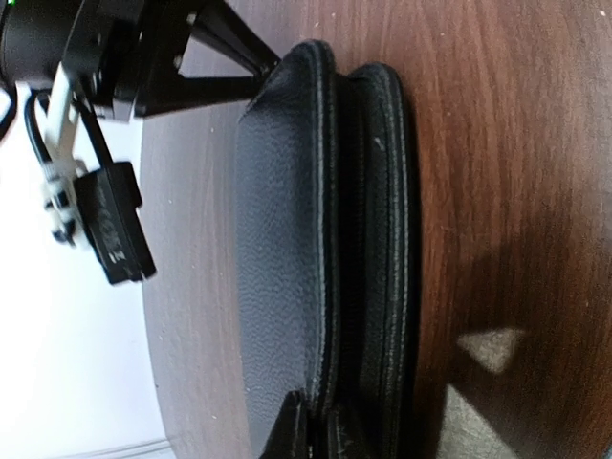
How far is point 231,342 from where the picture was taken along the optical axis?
23.3 centimetres

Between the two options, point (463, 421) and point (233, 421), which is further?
point (233, 421)

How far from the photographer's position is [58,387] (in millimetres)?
514

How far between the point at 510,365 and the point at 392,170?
0.231 feet

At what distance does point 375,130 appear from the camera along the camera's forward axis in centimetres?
9.5

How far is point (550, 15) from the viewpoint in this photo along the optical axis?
0.199 ft

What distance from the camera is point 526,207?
77mm

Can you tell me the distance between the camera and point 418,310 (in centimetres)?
10.7

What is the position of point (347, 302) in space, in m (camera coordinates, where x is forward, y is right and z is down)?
(0.091, 0.010, 0.018)

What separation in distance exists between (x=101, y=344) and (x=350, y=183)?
72.6 centimetres

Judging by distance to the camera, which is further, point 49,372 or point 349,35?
point 49,372

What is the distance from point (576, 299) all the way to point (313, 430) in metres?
0.081

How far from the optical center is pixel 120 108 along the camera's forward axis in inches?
4.36

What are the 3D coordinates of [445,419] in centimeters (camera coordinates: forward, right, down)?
(9.7, 4.7, 6.5)

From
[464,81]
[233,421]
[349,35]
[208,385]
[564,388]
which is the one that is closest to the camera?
[564,388]

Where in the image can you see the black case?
(287, 239)

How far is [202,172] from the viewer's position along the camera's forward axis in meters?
0.265

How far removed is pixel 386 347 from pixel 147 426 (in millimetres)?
847
